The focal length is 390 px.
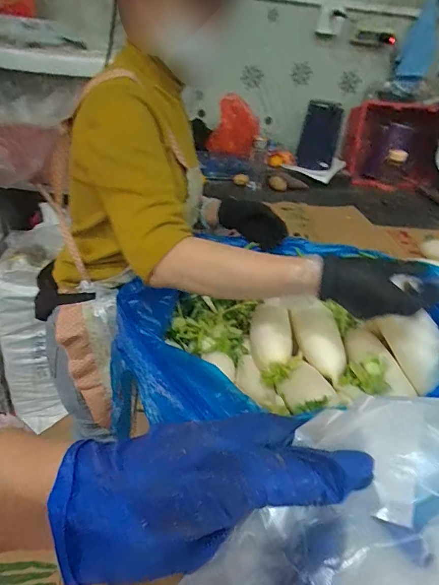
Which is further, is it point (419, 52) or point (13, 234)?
point (419, 52)

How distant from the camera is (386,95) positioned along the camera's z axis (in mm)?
1662

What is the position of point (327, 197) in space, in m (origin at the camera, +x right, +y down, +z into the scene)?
(0.447, -0.390, 1.615)

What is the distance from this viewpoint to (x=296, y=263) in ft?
1.56

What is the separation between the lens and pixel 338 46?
5.433 ft

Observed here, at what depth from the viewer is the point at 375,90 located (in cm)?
170.6

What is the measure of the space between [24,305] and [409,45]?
1.76m

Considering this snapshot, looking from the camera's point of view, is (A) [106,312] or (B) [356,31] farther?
(B) [356,31]

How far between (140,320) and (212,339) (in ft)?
0.39

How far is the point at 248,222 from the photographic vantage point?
85.8 cm

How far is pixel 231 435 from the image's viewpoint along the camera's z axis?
0.19 meters

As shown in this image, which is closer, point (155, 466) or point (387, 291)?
point (155, 466)

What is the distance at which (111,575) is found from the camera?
0.19m

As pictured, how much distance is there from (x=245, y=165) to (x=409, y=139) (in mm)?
755

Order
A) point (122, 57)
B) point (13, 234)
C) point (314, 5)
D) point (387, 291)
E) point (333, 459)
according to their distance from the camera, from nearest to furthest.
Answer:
point (333, 459)
point (387, 291)
point (122, 57)
point (13, 234)
point (314, 5)

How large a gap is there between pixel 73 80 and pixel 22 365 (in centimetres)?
93.9

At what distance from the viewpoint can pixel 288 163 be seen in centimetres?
158.5

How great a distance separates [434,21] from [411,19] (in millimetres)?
86

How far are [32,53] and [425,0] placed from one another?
1460mm

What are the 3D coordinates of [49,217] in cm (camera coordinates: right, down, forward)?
(-59.3, -26.3, 136.7)

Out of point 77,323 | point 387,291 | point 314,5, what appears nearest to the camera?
point 387,291

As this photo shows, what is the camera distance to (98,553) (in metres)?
0.18

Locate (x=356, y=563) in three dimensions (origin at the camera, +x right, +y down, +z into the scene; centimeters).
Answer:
(5.8, 11.4, 16.5)
